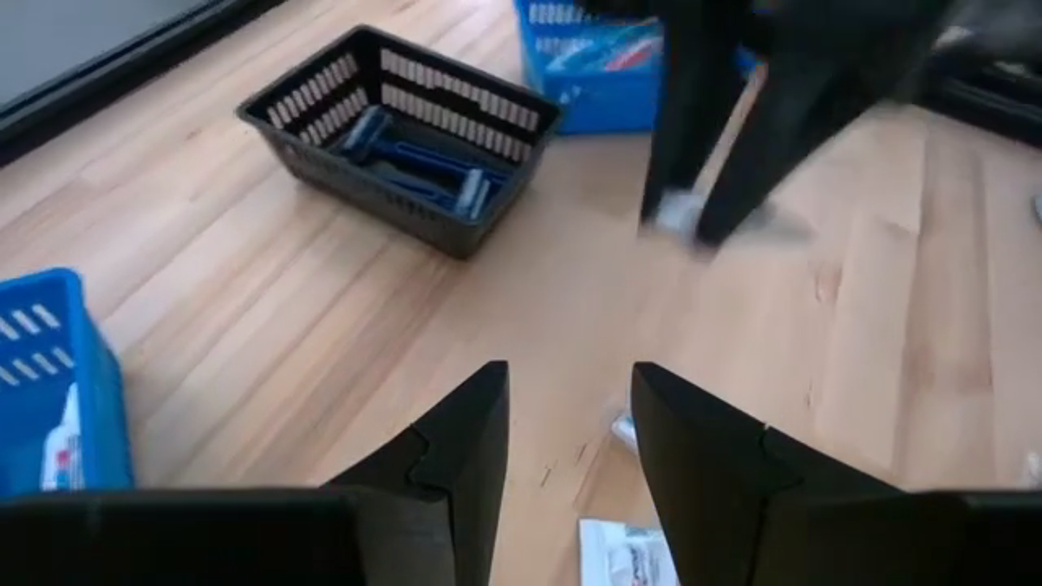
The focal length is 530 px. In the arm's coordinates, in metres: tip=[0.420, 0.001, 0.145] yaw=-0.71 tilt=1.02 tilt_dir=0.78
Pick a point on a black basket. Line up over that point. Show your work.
Black basket: at (370, 70)
Spot straight below the gripper: (504, 553)
Gap right in the picture ≈ -0.103 m
Gap up in the picture ≈ 0.284 m
Picture right, in the arm's axes = (cos(yaw), sin(yaw)) = (cos(-0.71), sin(-0.71)) = (0.758, -0.652)
Picture up, in the arm's axes = (-sin(yaw), cos(yaw)) = (0.652, 0.758)
Move = gap right × picture right + gap up × picture up = -0.103 × (0.758, -0.652) + 0.284 × (0.652, 0.758) = (0.107, 0.282) m
Goal = tip + move = (0.420, 0.001) + (0.107, 0.282) = (0.527, 0.283) m
Length of the move = √(0.107² + 0.282²) = 0.302 m
Lined up to begin with (within 0.02 m)? 0.302 ≥ 0.02, so no
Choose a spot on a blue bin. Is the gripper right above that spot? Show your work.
Blue bin: at (56, 355)
Spot straight below the gripper: (504, 553)
Gap right in the picture ≈ -0.204 m
Gap up in the picture ≈ 0.070 m
Picture right, in the arm's axes = (cos(yaw), sin(yaw)) = (cos(-0.71), sin(-0.71)) = (0.758, -0.652)
Picture up, in the arm's axes = (-sin(yaw), cos(yaw)) = (0.652, 0.758)
Move = gap right × picture right + gap up × picture up = -0.204 × (0.758, -0.652) + 0.070 × (0.652, 0.758) = (-0.109, 0.186) m
Goal = tip + move = (0.420, 0.001) + (-0.109, 0.186) = (0.311, 0.187) m
Length of the move = √((-0.109)² + 0.186²) = 0.216 m
Lined up (within 0.02 m)? 0.216 ≥ 0.02, so no
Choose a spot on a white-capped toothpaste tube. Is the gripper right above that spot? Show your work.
White-capped toothpaste tube: at (627, 560)
Spot straight below the gripper: (504, 553)
Gap right in the picture ≈ 0.051 m
Gap up in the picture ≈ -0.004 m
Picture right, in the arm's axes = (cos(yaw), sin(yaw)) = (cos(-0.71), sin(-0.71)) = (0.758, -0.652)
Picture up, in the arm's axes = (-sin(yaw), cos(yaw)) = (0.652, 0.758)
Move = gap right × picture right + gap up × picture up = 0.051 × (0.758, -0.652) + (-0.004) × (0.652, 0.758) = (0.036, -0.036) m
Goal = tip + move = (0.420, 0.001) + (0.036, -0.036) = (0.456, -0.035) m
Length of the move = √(0.036² + (-0.036)²) = 0.051 m
Lined up (within 0.02 m)? 0.051 ≥ 0.02, so no
